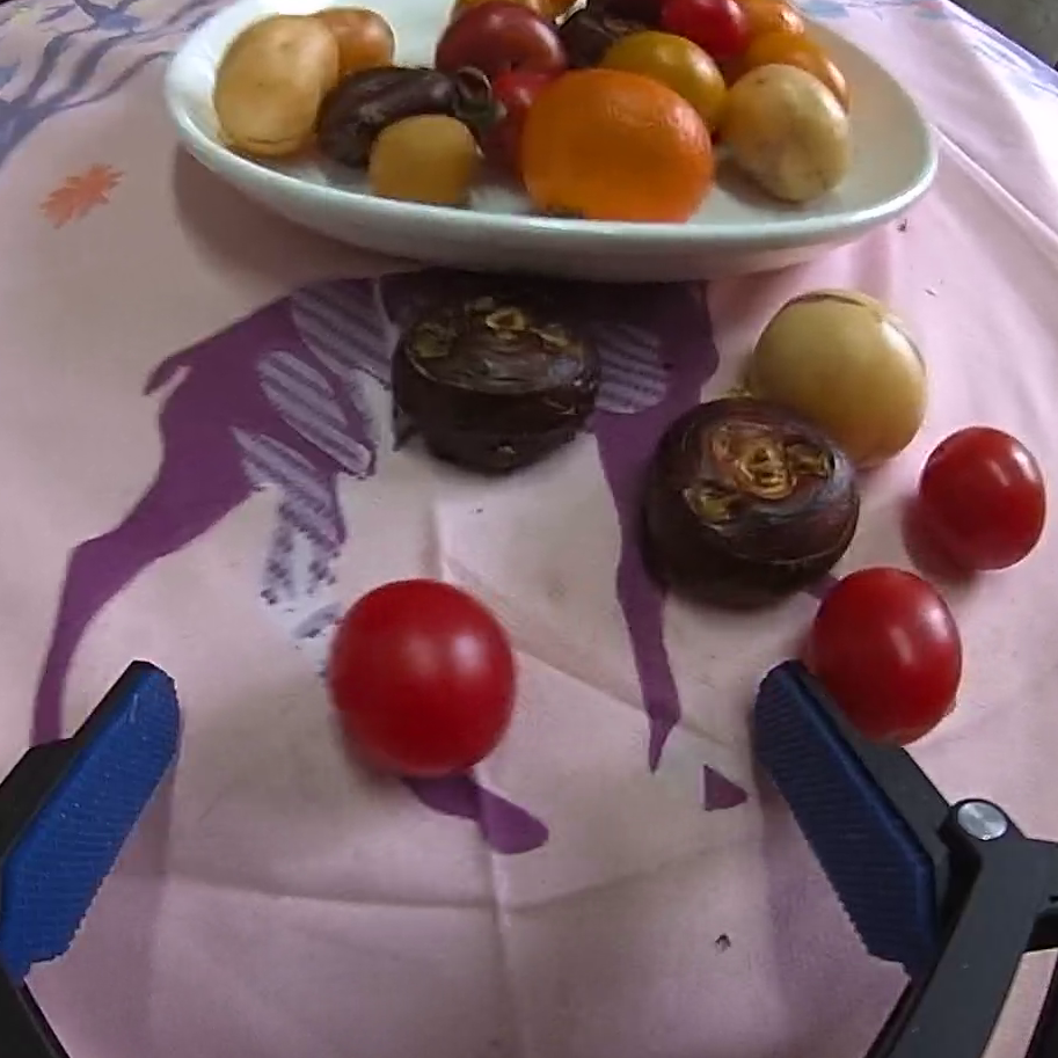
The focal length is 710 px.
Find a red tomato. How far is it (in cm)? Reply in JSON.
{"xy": [418, 673], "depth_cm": 9.8}
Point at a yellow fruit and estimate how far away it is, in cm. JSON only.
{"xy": [677, 61], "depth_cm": 16.6}
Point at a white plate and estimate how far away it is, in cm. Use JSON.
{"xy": [741, 230], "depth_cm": 13.1}
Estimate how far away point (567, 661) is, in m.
0.12
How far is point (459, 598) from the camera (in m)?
0.11
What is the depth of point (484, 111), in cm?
17.1
